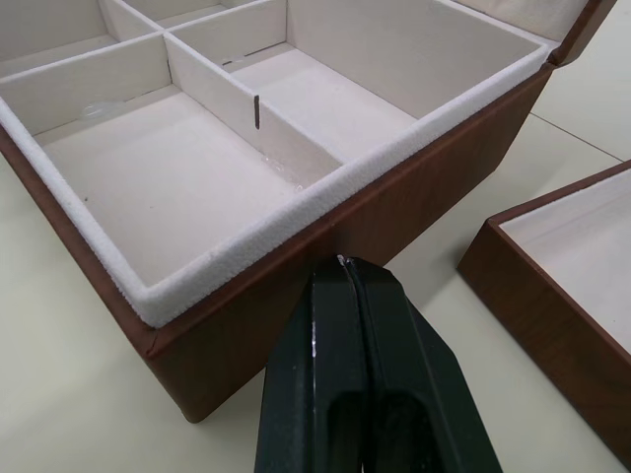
distance camera the spot at pixel [216, 373]
Reply in plain English.
The depth of the spot at pixel [216, 373] is 0.097 m.

From the spot at pixel [532, 403], how far is the spot at pixel [475, 42]? Reply in plain English.
The real-world distance between the spot at pixel [532, 403] and the spot at pixel [475, 42] is approximately 0.136 m.

What depth would a depth sensor at the camera report for the spot at pixel [389, 241]? Reply in plain English.
From where the picture was taken, the spot at pixel [389, 241] is about 0.136 m away.

How far away does the spot at pixel [573, 135] sit from the point where this was shot? Reply in plain English.
The image puts the spot at pixel [573, 135] at a depth of 0.208 m.

What's the camera's distance to the spot at pixel [532, 403]? Reply in plain English.
The distance between the lens and the spot at pixel [532, 403] is 0.116 m.

